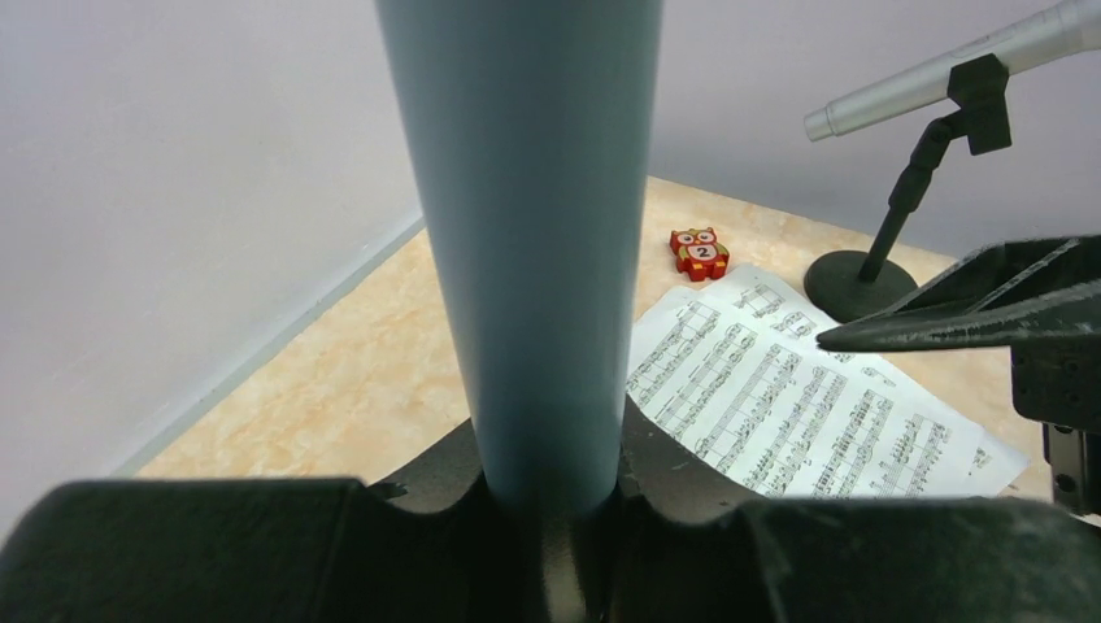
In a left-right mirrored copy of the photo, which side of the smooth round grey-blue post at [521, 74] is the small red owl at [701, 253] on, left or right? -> left
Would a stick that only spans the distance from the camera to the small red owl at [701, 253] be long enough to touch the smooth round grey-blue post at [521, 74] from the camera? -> yes
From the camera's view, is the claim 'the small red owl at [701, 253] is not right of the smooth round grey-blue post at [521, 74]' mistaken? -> yes
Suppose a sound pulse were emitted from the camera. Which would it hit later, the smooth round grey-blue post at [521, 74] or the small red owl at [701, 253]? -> the small red owl
